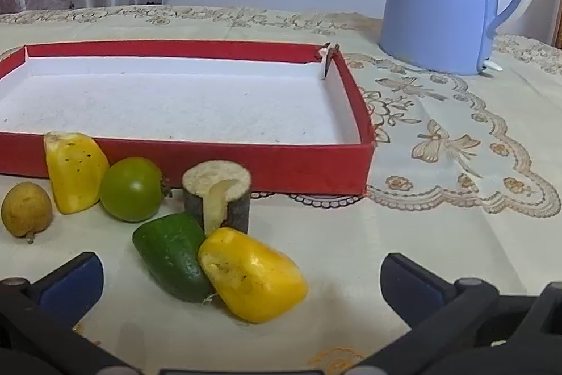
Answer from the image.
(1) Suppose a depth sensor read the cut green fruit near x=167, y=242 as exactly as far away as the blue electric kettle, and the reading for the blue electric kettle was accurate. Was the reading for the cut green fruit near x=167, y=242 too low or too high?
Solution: too high
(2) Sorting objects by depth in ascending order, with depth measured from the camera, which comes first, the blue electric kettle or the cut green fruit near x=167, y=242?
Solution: the cut green fruit
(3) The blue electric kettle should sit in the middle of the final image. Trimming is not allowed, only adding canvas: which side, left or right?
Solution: right
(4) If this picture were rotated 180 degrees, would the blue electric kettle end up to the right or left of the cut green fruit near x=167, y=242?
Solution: left
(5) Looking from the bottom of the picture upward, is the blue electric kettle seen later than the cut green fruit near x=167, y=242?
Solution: yes
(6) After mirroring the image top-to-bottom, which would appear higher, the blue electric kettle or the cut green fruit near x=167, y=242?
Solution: the cut green fruit
